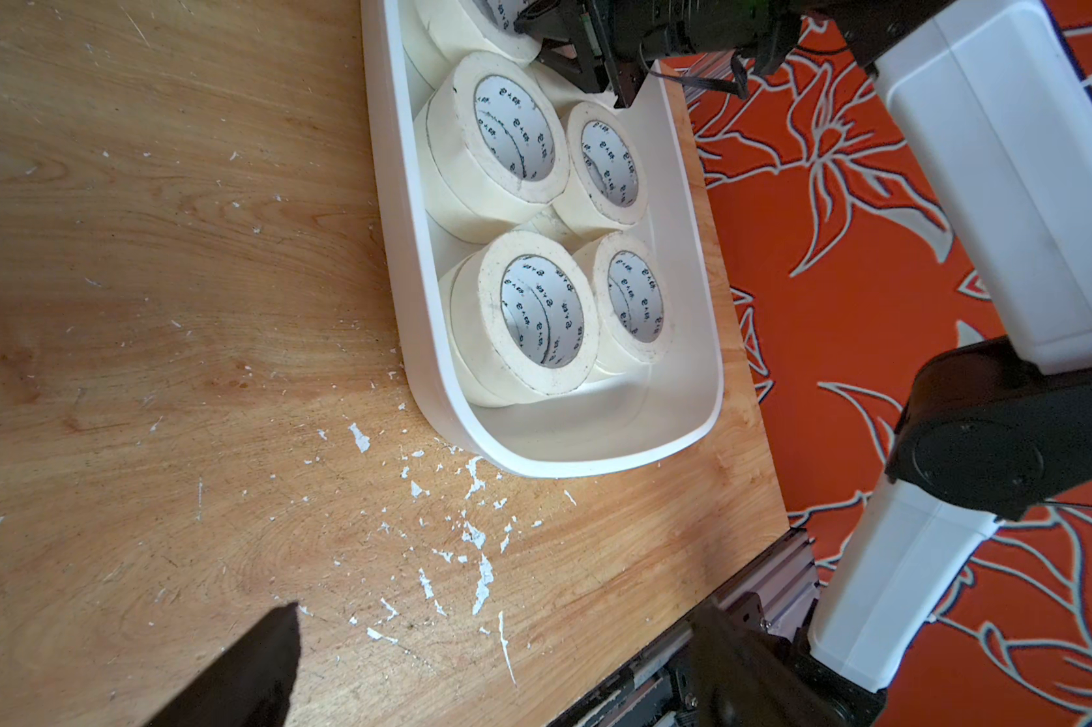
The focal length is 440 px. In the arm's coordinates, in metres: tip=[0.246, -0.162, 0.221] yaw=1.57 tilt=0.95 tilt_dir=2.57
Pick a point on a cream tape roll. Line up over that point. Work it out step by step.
Cream tape roll: at (514, 183)
Spot straight below the gripper: (275, 560)
Offset right in the image ≈ 0.113 m
Offset up in the image ≈ 0.238 m
Image right, in the arm's axes = (cos(yaw), sin(yaw)) = (cos(1.57), sin(1.57)) = (0.001, 1.000)
Image up, in the arm's axes = (-sin(yaw), cos(yaw)) = (-1.000, 0.001)
Move = offset right · image right + offset up · image up = 0.113 · (0.001, 1.000) + 0.238 · (-1.000, 0.001) = (-0.238, 0.113) m
Target = tip + move = (0.246, -0.162) + (-0.238, 0.113) = (0.008, -0.049) m
Distance to move = √((-0.238)² + 0.113²) = 0.263 m
Already lined up (within 0.02 m)? 0.263 ≥ 0.02, so no
